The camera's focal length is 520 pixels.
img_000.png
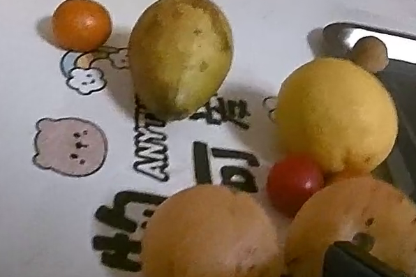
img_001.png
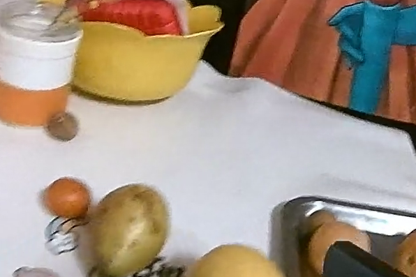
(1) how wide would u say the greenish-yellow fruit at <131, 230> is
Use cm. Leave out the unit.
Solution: 5.7
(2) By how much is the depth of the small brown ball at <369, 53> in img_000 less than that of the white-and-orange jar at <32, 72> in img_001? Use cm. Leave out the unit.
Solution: 11.7
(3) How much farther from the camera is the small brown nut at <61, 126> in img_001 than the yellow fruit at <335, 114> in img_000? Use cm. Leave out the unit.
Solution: 26.2
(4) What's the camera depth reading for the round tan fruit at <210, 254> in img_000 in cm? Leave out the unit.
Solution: 14.8
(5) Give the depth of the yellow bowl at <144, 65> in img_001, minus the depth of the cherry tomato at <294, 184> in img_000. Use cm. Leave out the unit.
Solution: 32.5
